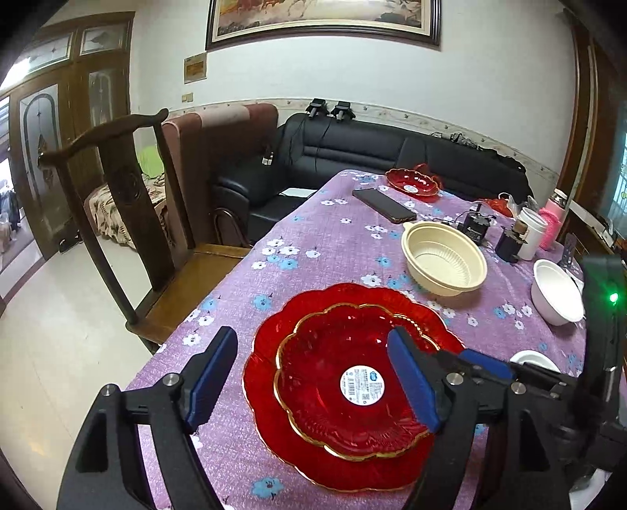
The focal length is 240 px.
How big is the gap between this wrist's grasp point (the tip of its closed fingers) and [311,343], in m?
0.109

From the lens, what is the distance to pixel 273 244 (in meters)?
0.372

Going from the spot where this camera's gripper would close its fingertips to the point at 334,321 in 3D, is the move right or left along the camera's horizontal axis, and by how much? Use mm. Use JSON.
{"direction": "right", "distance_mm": 22}

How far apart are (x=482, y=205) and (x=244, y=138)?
138.9cm

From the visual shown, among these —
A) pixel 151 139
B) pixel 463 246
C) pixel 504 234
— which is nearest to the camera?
pixel 463 246

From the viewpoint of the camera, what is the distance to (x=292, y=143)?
146.7cm

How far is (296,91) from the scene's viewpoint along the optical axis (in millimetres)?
1482

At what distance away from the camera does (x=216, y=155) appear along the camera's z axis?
1176 mm

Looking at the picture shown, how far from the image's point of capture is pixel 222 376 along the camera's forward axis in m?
0.090

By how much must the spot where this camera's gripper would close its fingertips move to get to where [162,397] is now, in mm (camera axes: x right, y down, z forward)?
(-50, 10, -70)

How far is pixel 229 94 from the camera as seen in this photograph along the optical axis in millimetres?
1618

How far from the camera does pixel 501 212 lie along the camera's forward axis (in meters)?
0.905

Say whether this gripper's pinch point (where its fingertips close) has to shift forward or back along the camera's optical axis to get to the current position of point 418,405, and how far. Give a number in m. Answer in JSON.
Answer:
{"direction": "back", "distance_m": 0.058}

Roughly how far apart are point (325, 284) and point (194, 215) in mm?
1167

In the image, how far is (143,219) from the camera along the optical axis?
538 millimetres

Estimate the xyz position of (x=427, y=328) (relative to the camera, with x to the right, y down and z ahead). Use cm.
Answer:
(12.0, 6.7, 22.7)

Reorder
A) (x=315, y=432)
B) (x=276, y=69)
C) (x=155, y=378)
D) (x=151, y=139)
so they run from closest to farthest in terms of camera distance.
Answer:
(x=315, y=432)
(x=155, y=378)
(x=276, y=69)
(x=151, y=139)

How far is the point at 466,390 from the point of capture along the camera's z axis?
0.205ft

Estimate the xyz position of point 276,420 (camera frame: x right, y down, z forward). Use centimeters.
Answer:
(-2.7, 11.5, 15.0)

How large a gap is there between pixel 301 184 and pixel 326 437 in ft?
4.982

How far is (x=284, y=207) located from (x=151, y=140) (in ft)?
7.472

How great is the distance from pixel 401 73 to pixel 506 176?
0.987 meters

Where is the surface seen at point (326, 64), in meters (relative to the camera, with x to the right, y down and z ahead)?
(0.096, -1.437, 1.288)

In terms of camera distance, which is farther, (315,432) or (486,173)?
(486,173)

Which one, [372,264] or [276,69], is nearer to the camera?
[372,264]

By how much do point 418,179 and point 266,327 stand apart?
66.3cm
